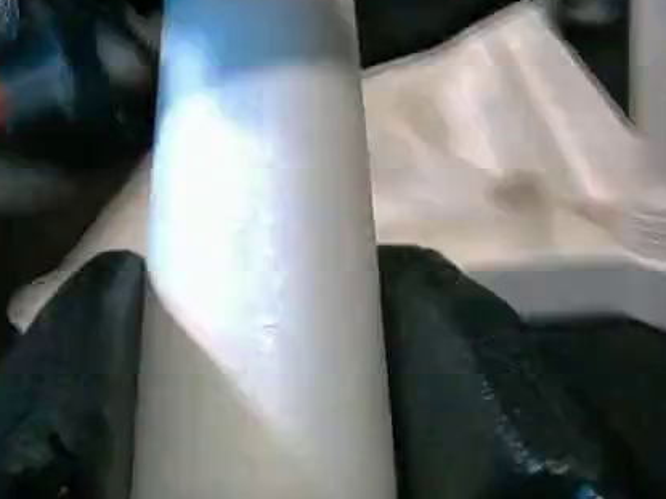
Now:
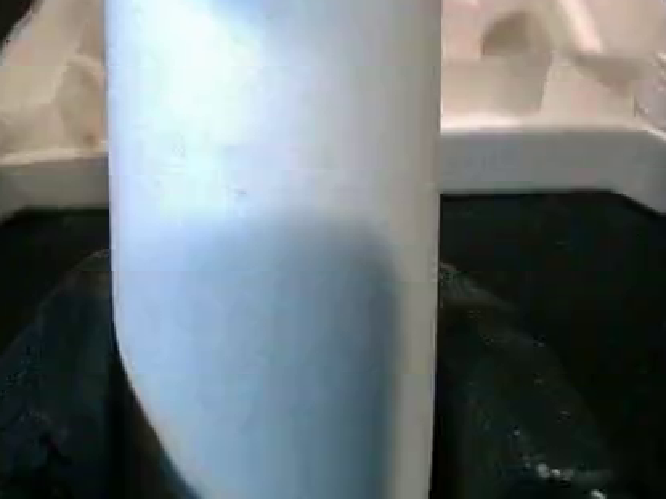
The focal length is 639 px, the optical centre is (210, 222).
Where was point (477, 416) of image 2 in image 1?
on the gripper
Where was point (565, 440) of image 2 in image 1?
on the gripper
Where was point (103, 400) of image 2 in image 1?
on the gripper
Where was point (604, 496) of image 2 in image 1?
on the gripper
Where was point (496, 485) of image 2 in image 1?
on the gripper
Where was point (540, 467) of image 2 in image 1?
on the gripper
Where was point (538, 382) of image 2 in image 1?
on the gripper
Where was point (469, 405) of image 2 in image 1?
on the gripper
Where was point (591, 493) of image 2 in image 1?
on the gripper
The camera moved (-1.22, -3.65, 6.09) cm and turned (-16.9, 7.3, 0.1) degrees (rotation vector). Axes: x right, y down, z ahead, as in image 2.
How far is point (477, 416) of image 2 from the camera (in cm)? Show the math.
In image 1: it moves with the camera, so can't triangulate
Depth by eye ≈ 7.0 cm
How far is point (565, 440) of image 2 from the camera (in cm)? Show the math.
In image 1: it moves with the camera, so can't triangulate
Depth by eye ≈ 6.3 cm
